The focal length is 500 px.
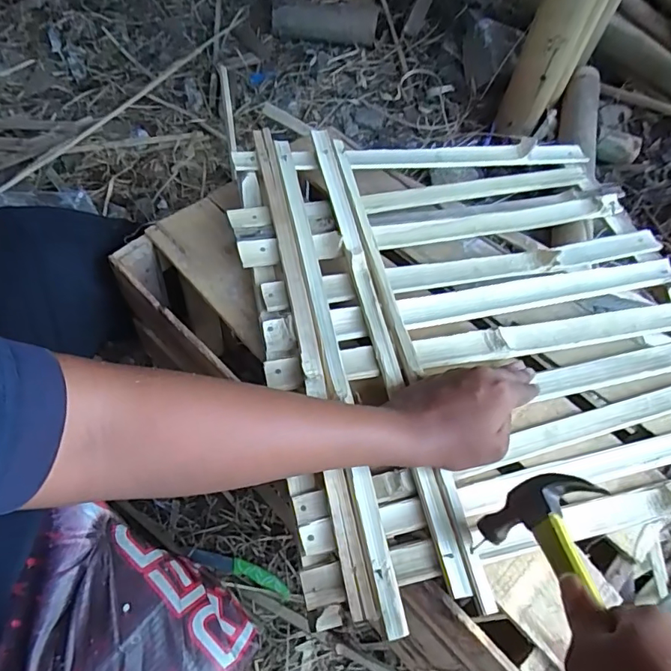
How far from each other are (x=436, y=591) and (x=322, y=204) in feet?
1.375

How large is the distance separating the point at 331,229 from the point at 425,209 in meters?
0.132

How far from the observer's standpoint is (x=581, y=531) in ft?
1.447

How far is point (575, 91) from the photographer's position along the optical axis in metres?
1.137

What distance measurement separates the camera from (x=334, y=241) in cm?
55.4

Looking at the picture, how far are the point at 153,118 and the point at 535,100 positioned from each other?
2.654 ft

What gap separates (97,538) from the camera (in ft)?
1.634

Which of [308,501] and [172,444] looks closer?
[172,444]

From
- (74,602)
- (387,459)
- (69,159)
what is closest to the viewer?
(387,459)

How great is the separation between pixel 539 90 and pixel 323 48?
0.525 metres

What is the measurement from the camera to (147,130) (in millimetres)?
1073

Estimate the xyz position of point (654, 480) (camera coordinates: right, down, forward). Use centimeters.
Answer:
(29.3, 13.5, 47.5)

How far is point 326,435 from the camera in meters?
0.369

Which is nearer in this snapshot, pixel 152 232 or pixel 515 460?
pixel 515 460

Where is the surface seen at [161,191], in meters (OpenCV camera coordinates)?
(-0.359, -0.295, 1.017)

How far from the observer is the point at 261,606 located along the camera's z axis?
69.6cm

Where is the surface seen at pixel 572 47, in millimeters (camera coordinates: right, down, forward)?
(446, -544, 1000)

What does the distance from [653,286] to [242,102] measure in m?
0.956

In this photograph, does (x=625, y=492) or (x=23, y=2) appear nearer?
(x=625, y=492)

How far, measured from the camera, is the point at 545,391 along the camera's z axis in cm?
51.1

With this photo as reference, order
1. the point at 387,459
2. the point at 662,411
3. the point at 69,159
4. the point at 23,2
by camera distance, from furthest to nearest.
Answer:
the point at 23,2 > the point at 69,159 > the point at 662,411 > the point at 387,459

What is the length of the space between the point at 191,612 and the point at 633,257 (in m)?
0.644

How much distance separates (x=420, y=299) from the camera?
0.546 meters
